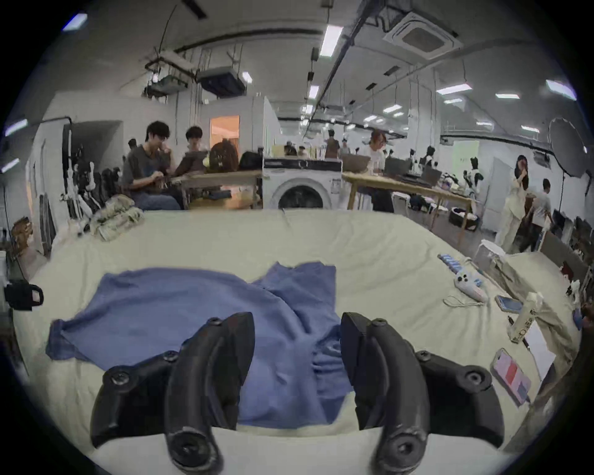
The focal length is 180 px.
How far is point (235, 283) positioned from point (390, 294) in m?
0.34

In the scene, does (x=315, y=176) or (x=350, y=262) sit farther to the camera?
(x=315, y=176)

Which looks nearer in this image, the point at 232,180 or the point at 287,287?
the point at 287,287

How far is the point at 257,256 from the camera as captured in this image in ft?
1.58

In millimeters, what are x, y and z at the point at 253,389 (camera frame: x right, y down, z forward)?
(-58, 204, 173)

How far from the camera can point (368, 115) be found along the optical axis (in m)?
6.09

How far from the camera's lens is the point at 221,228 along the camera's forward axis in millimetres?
660

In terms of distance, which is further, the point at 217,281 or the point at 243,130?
the point at 243,130

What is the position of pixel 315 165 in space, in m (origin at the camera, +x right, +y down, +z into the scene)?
(0.130, -0.510, 1.181)

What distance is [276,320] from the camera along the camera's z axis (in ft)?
0.93

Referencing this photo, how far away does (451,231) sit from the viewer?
2.38 metres

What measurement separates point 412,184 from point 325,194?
2.496ft

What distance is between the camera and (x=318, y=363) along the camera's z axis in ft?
0.69

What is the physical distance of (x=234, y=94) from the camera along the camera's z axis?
4304mm

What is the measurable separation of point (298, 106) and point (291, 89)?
87.4 cm

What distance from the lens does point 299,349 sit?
0.766 ft

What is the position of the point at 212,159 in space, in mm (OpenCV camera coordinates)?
(-654, -604, 1173)

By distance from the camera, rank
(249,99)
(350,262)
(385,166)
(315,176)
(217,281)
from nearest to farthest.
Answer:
1. (217,281)
2. (350,262)
3. (315,176)
4. (385,166)
5. (249,99)

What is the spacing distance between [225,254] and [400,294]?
47.6 cm

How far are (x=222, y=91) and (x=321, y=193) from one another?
5496 mm

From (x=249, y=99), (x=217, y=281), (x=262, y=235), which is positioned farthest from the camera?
(x=249, y=99)

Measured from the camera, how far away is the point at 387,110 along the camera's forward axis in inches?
212.01

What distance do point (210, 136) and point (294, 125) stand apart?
3.44 m
